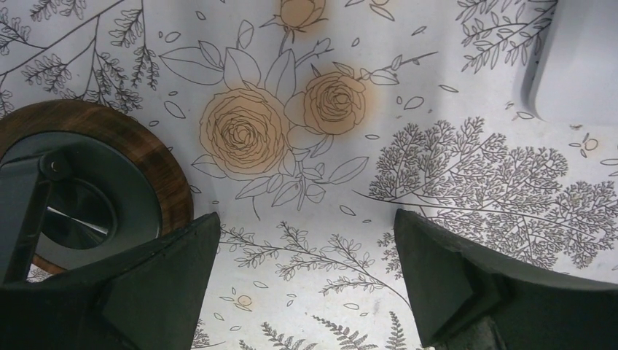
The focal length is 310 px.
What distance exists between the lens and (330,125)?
136mm

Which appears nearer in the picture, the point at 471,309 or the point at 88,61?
the point at 471,309

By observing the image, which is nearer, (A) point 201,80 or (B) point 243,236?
(A) point 201,80

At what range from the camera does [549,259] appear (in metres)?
0.16

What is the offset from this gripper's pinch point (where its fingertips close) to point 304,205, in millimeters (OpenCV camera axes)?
(-1, -6, 0)

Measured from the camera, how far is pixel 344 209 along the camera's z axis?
150mm

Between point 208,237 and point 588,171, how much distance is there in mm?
175

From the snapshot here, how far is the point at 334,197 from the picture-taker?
0.486 ft

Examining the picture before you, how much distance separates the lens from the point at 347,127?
0.446 ft

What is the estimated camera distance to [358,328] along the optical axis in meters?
0.18

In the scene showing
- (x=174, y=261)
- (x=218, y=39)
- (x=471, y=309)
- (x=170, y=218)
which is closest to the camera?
(x=471, y=309)

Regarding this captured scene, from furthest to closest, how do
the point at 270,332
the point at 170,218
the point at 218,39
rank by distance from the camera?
the point at 270,332 > the point at 170,218 > the point at 218,39

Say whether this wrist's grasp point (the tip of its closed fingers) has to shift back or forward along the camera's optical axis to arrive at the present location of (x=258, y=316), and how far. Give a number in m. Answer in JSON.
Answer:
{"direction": "forward", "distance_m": 0.025}

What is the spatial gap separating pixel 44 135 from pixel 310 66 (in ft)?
0.37

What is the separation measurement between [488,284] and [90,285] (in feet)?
0.28

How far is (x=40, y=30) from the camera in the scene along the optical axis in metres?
0.12

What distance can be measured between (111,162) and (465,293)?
13.8 cm

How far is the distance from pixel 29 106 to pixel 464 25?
0.590 feet

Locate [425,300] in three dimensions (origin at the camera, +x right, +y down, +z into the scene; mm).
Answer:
(40, 43, 110)

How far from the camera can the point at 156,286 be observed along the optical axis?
8.9cm

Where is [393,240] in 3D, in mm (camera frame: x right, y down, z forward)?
(41, 31, 157)

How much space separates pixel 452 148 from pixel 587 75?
0.06 meters

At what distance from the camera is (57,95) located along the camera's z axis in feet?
0.43

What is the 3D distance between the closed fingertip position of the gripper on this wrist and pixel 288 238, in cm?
1.6

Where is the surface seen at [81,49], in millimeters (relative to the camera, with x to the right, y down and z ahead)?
(-91, -52, 124)

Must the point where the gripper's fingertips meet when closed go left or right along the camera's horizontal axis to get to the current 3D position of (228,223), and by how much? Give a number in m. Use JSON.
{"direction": "left", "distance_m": 0.038}
